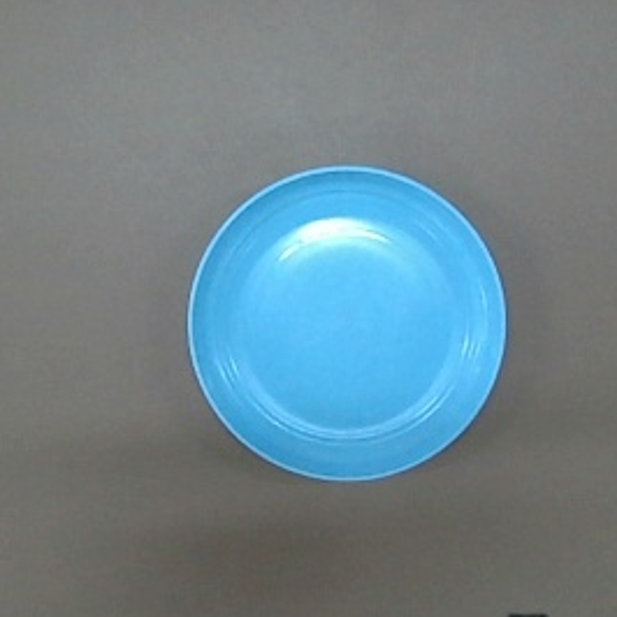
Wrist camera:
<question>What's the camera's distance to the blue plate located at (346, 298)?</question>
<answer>I'd say 57.7 cm.</answer>
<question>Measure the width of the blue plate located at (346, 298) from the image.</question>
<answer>Just about 19.6 cm.</answer>
